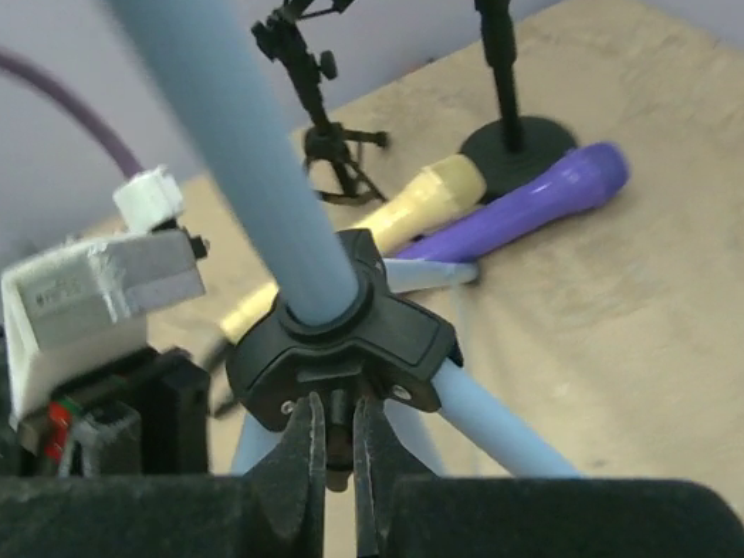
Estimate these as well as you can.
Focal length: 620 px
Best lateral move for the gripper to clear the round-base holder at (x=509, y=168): left.
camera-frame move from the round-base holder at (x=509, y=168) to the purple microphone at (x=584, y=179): 0.04 meters to the right, 0.02 meters down and 0.06 meters back
